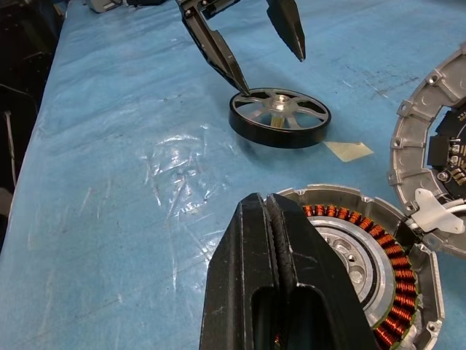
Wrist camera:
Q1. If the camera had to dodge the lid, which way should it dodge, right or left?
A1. left

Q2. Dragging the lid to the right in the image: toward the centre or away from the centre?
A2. away from the centre

